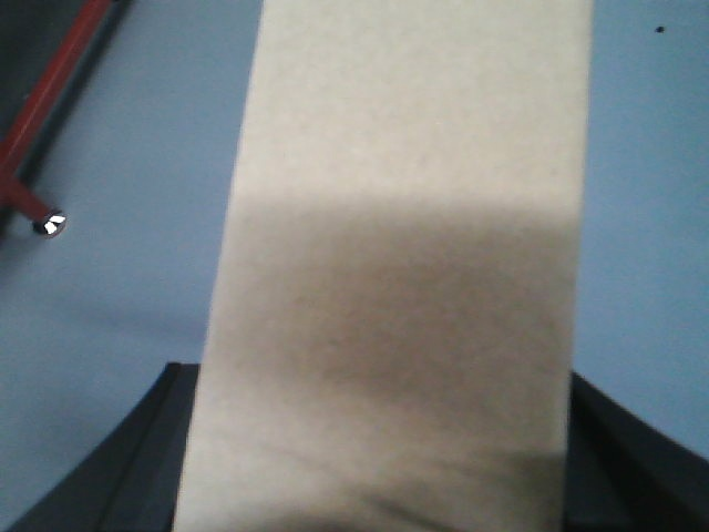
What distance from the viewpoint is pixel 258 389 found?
0.082 m

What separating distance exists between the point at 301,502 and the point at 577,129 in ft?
0.227

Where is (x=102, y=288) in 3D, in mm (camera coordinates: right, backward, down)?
(-545, -1197, 89)

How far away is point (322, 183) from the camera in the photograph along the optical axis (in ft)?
0.281

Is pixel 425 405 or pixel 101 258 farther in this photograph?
pixel 101 258

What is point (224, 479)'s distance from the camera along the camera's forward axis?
0.269ft

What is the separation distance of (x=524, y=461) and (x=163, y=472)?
54 millimetres

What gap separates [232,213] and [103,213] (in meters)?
1.239

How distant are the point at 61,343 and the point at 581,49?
1297 mm

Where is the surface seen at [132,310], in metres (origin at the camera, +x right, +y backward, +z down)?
(-0.477, -1.186, 0.137)

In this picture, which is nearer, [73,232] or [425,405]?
[425,405]

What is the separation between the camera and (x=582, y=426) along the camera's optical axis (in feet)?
0.303

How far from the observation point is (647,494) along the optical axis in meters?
0.071

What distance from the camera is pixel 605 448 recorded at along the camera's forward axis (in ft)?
0.279

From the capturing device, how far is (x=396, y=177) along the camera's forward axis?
84 mm

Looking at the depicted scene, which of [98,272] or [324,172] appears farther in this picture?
[98,272]

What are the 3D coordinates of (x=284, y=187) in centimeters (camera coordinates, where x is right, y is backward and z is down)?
(-1.1, -8.7, -1.0)

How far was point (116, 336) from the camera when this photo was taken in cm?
117.5

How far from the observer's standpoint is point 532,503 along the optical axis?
76 mm

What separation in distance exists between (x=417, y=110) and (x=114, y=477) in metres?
0.071
